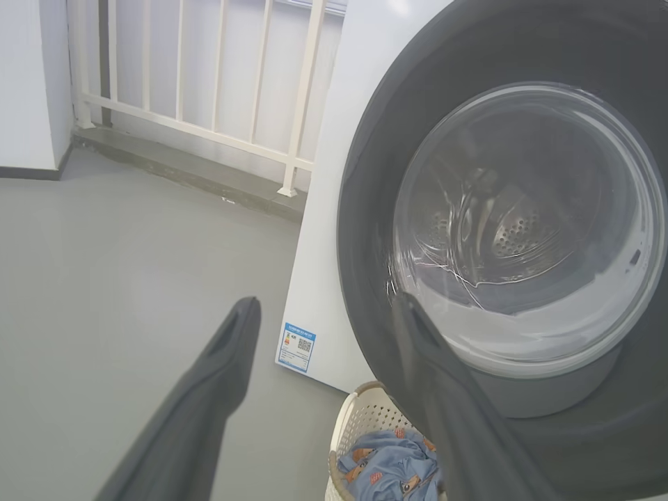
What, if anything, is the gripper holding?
Nothing
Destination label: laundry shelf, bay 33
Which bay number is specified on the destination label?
The destination label specifies bay 33.
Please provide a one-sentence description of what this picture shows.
The picture shows a front-loading washing machine with a round door, a basket containing blue patterned fabric below it, and a white railing beside a grey floor, with two dark gripper fingers in the foreground.
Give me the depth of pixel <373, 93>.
481 mm.
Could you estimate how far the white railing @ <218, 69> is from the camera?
1487 mm.
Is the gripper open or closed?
The gripper is open.
